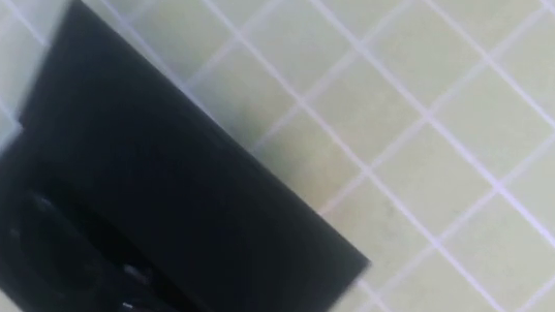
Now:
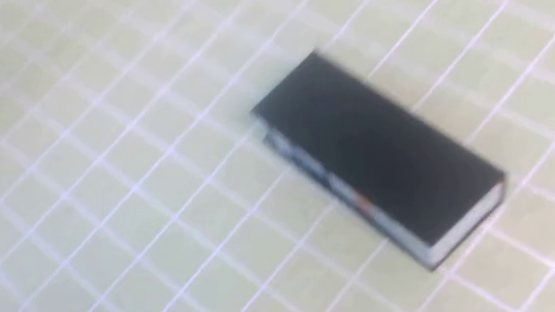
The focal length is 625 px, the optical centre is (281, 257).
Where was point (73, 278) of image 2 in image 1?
out of view
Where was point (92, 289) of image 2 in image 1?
out of view
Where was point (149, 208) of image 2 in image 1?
out of view
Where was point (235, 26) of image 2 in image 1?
out of view
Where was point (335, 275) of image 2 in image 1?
out of view
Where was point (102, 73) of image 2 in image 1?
out of view
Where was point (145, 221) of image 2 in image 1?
out of view
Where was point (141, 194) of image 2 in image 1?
out of view
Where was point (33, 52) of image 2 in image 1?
out of view
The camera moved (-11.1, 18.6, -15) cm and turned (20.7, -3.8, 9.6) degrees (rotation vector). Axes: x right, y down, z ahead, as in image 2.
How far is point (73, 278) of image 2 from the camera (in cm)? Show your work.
Match in image 1: out of view, so can't triangulate
Depth ≈ 49.8 cm
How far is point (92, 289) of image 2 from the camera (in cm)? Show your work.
Match in image 1: out of view, so can't triangulate
Depth ≈ 48.8 cm
